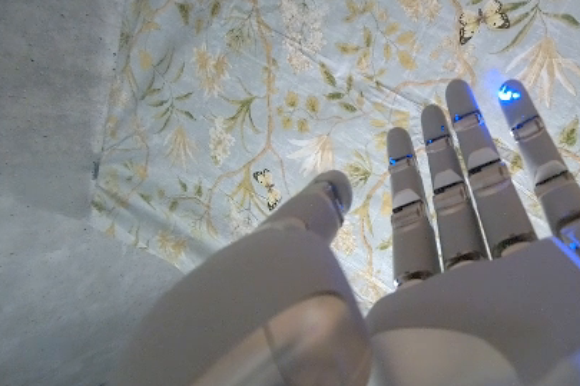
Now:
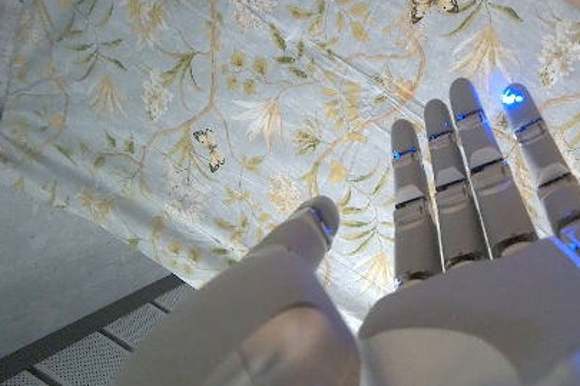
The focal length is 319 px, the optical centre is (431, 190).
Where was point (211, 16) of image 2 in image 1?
[267, 62]
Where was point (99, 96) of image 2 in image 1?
[173, 146]
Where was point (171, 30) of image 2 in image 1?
[232, 79]
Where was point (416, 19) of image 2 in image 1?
[464, 40]
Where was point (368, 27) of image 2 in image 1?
[415, 54]
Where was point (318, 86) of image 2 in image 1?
[367, 118]
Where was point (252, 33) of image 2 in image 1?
[304, 73]
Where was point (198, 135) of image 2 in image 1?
[257, 175]
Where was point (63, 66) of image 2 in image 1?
[145, 121]
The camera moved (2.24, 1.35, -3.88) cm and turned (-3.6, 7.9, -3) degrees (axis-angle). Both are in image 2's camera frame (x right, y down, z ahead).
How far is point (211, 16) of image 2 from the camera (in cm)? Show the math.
Same point in image 1: (267, 62)
Lens distortion: small, but non-square pixels can throw off triangulation
Depth: about 62.0 cm
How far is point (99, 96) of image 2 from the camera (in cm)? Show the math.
Same point in image 1: (173, 146)
Lens distortion: small, but non-square pixels can throw off triangulation
Depth: about 69.3 cm
